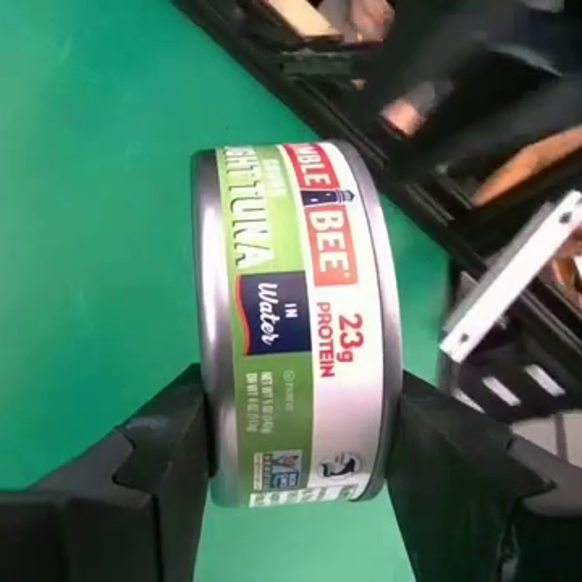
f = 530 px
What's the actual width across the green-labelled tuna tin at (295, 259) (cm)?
3.4 centimeters

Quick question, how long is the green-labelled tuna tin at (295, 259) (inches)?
2.8 inches

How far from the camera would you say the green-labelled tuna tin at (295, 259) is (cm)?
9.1 centimeters

